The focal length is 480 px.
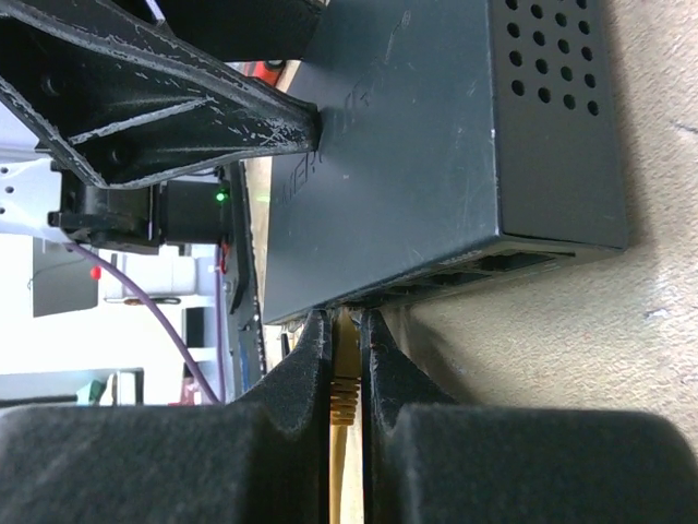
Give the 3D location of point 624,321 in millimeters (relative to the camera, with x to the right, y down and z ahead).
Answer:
(48, 10, 82)

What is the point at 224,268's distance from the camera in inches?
19.02

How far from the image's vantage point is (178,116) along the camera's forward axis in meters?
0.15

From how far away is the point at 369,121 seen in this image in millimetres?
117

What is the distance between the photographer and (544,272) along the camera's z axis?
99mm

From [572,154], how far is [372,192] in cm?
4.7

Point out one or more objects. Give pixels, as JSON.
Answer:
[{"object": "yellow plug", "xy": [344, 384]}]

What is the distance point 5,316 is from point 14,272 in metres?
0.22

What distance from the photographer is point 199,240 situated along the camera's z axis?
46.8cm

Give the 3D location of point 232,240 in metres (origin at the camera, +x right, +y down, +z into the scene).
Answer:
(-0.112, -0.020, 0.457)

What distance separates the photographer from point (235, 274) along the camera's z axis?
0.43 metres

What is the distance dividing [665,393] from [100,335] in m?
2.78

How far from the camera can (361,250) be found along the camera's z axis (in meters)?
0.11

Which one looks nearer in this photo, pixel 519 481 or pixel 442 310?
pixel 519 481

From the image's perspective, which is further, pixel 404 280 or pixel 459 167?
pixel 404 280

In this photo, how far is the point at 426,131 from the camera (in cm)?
8.8

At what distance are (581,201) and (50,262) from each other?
57.27 inches

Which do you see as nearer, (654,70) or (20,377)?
(654,70)
